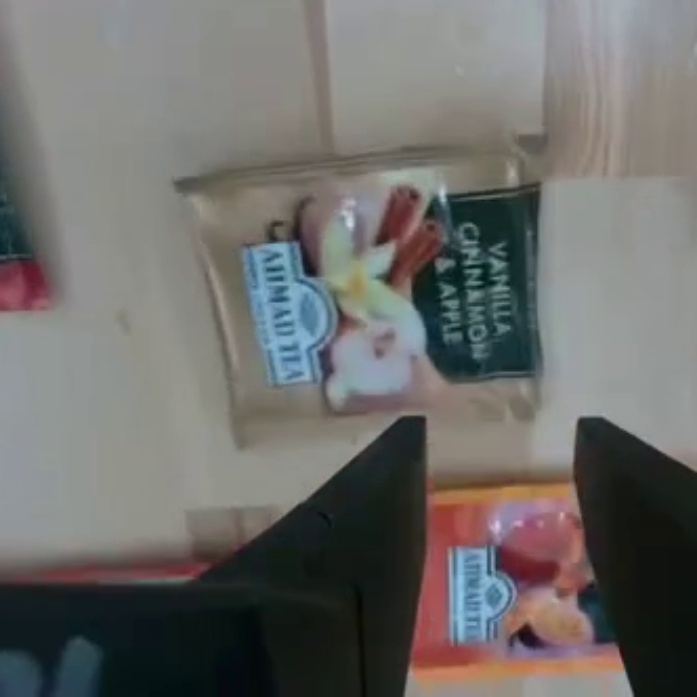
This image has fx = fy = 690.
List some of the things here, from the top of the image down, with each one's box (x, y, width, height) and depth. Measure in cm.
1. beige tea bag packet: [178, 149, 362, 294], 14.8 cm
2. red tea bag packet: [411, 485, 208, 195], 18.1 cm

